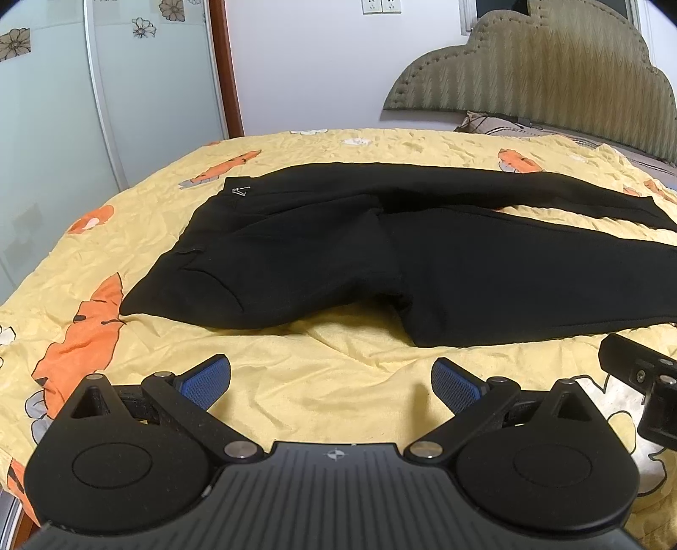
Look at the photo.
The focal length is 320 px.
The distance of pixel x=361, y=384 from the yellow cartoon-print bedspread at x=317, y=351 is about four centimetres.
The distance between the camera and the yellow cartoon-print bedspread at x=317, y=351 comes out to twenty centimetres.
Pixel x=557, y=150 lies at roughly sixty-two centimetres from the camera.
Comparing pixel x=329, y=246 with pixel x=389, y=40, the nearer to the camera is pixel x=329, y=246.
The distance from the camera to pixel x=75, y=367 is eighteen centimetres.
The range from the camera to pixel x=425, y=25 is one hundred centimetres.
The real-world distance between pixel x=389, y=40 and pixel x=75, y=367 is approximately one hundred fifty-three centimetres.
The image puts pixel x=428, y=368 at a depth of eighteen centimetres.
